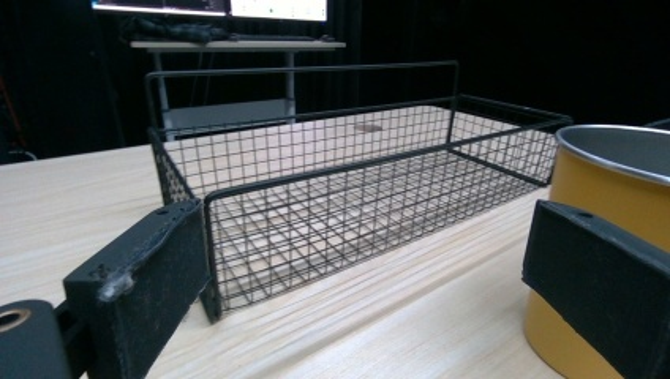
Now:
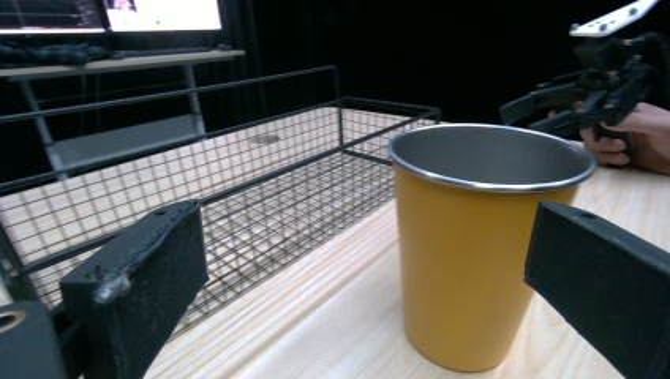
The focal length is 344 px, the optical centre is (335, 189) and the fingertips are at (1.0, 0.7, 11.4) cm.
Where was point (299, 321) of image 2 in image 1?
[411, 300]
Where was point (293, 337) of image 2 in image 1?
[404, 314]
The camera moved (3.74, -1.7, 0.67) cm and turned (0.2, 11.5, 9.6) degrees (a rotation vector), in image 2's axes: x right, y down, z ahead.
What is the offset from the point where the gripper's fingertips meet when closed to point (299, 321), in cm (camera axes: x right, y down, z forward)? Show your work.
Same point in image 1: (411, 300)
Lens distortion: small
Corrected for the turn = (411, 300) rotated by (-0.2, -11.5, -9.6) degrees = (358, 290)
Shift in x = 358 - 299 = 59 px
Pixels from centre = 358 - 335 = 23 px
Depth = (focal length × move right - pixels from centre × move ahead) / shift = (344 × 3.74 - 23 × 0.67) / 59 = (1286.56 - 15.41) / 59 = 1271.15 / 59 = 21.5 cm
Right of the camera = (x - centre x) × depth / focal length = (299 - 335) × 21.5 / 344 = -2.2 cm
Down from the camera = (y - centre y) × depth / focal length = (321 - 189) × 21.5 / 344 = 8.2 cm
Offset = (right, down, depth) - fingertips = (-2.2, 8.2, 21.5) - (1.0, 0.7, 11.4) = (-3.2, 7.5, 10.1) cm
Between the fingers? no
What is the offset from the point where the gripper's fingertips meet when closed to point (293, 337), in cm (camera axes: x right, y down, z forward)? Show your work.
Same point in image 1: (404, 314)
Lens distortion: small
Corrected for the turn = (404, 314) rotated by (-0.2, -11.5, -9.6) degrees = (354, 305)
Shift in x = 354 - 293 = 61 px
Pixels from centre = 354 - 335 = 19 px
Depth = (focal length × move right - pixels from centre × move ahead) / shift = (344 × 3.74 - 19 × 0.67) / 61 = (1286.56 - 12.73) / 61 = 1273.83 / 61 = 20.9 cm
Right of the camera = (x - centre x) × depth / focal length = (293 - 335) × 20.9 / 344 = -2.6 cm
Down from the camera = (y - centre y) × depth / focal length = (337 - 189) × 20.9 / 344 = 9.0 cm
Offset = (right, down, depth) - fingertips = (-2.6, 9.0, 20.9) - (1.0, 0.7, 11.4) = (-3.6, 8.3, 9.5) cm
Between the fingers? no
